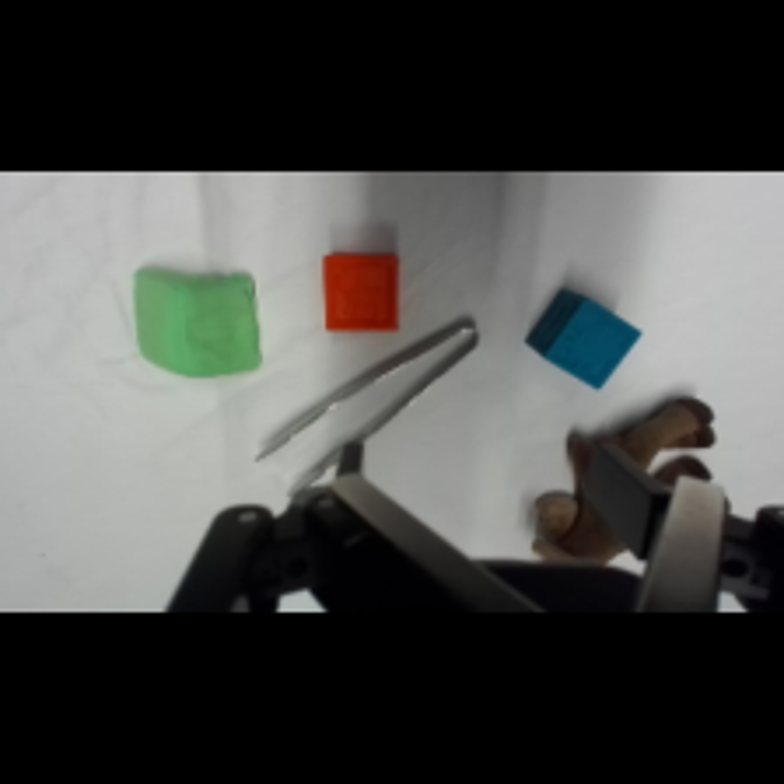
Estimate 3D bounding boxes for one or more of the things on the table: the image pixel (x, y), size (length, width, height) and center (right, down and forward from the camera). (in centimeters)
- green block: [190, 327]; [9.5, 7.9, 4.5]; [-16.0, -5.7, 35.1] cm
- blue cube: [579, 337]; [6.3, 5.6, 4.8]; [15.6, -4.6, 35.8] cm

